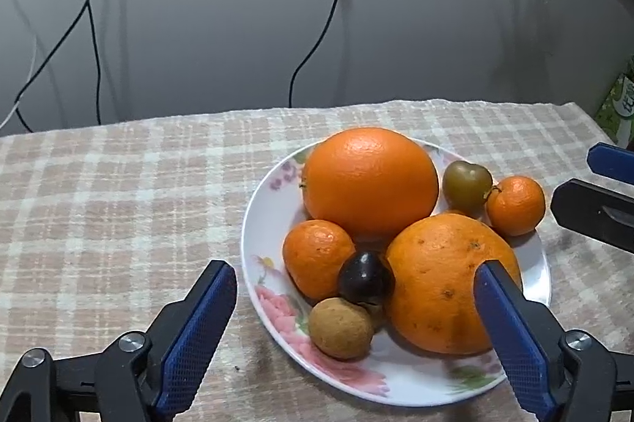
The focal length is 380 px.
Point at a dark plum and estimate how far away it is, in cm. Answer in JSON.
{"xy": [364, 279], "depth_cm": 15.1}
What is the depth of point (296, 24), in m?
0.421
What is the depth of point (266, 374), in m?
0.160
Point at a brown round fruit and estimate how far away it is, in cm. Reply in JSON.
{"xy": [342, 327], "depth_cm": 14.3}
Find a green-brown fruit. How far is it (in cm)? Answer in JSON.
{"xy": [467, 185], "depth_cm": 22.5}
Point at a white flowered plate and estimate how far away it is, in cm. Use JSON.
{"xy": [252, 242], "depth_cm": 18.0}
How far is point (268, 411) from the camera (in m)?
0.145
